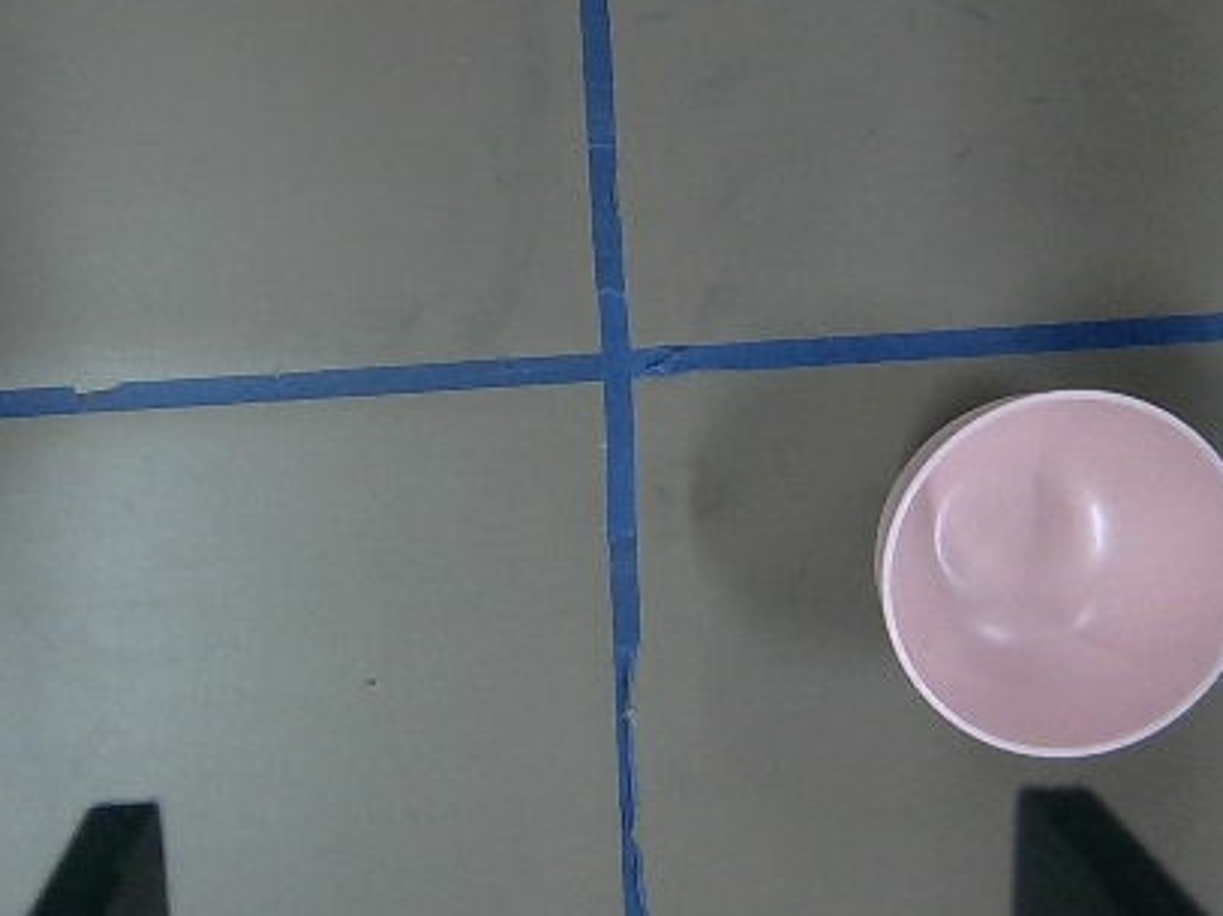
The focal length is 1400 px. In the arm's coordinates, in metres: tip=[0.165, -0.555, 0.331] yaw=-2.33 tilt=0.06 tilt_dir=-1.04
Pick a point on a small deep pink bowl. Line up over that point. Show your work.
Small deep pink bowl: at (1068, 530)
Spot straight below the gripper: (505, 449)
Error right in the image: about 0.196 m
Error up in the image: about -0.033 m
Image right, in the arm's axes = (cos(yaw), sin(yaw)) = (cos(-2.33), sin(-2.33)) = (-0.688, -0.725)
Image up, in the arm's axes = (-sin(yaw), cos(yaw)) = (0.725, -0.688)
Move = error right * image right + error up * image up = 0.196 * (-0.688, -0.725) + (-0.033) * (0.725, -0.688) = (-0.159, -0.119) m
Goal = tip + move = (0.165, -0.555) + (-0.159, -0.119) = (0.006, -0.674) m
Length of the move = sqrt((-0.159)^2 + (-0.119)^2) = 0.199 m
Already lined up (within 0.02 m)? 0.199 >= 0.02, so no
